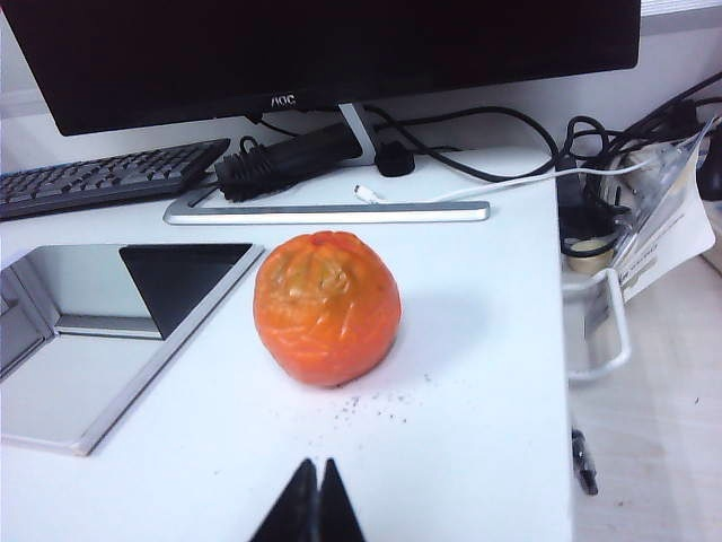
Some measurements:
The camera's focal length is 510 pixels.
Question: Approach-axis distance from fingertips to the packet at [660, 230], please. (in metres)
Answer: 0.223

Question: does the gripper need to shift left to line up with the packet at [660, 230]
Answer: No.

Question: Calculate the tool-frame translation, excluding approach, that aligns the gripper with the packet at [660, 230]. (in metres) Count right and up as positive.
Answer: (0.184, -0.063)

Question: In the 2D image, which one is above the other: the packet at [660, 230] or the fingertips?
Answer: The packet at [660, 230].

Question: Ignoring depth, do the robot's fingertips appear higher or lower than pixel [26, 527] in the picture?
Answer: Higher.

